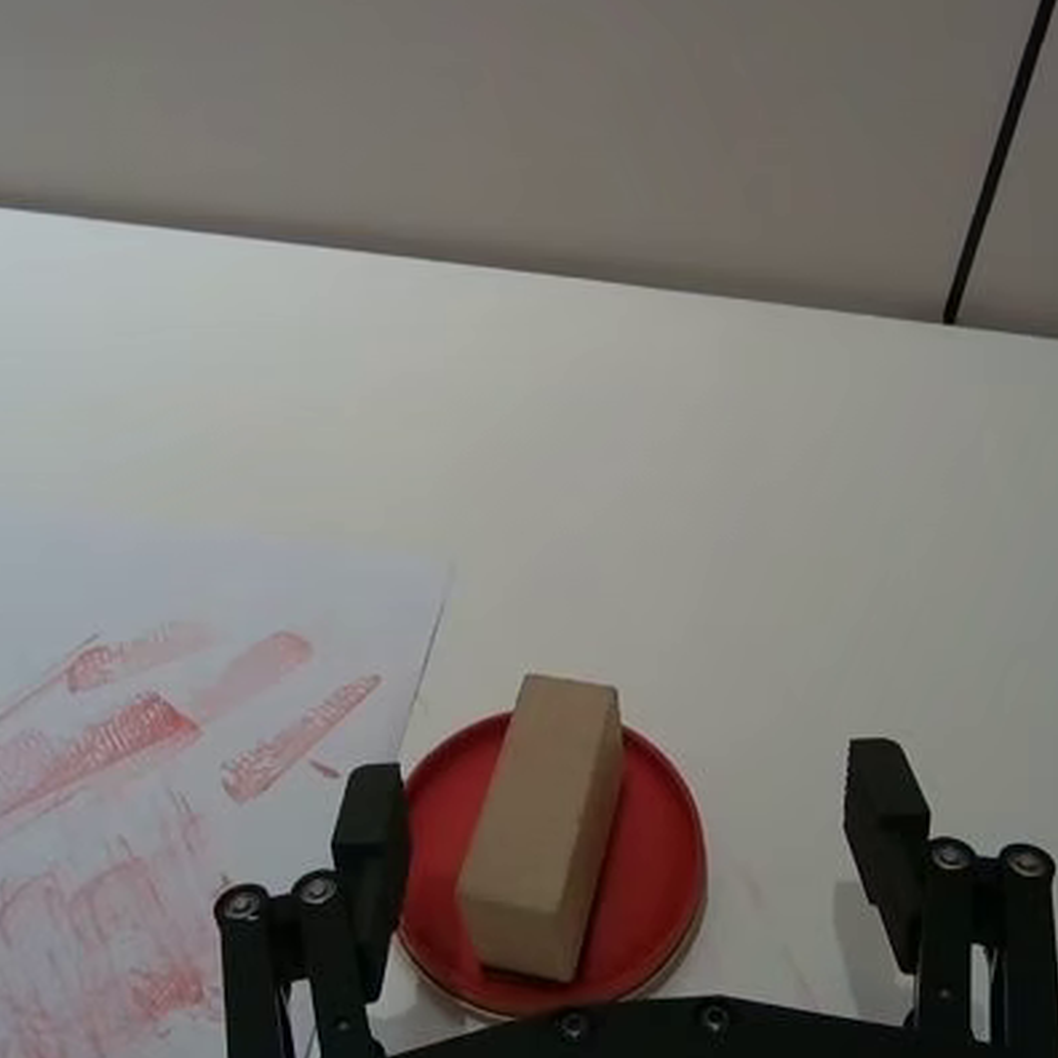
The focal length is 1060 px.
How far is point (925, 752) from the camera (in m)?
0.246
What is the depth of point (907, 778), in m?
0.165
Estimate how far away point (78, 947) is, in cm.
20.7
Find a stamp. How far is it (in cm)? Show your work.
Location: (543, 816)
Edges: (505, 971), (579, 681)
Size in pixels = √((579 − 505)² + (971 − 681)²) = 299 px
True size ≈ 5.5 cm
Depth = focal length × true size / size in pixels = 1060 × 5.5 / 299 = 19.5 cm
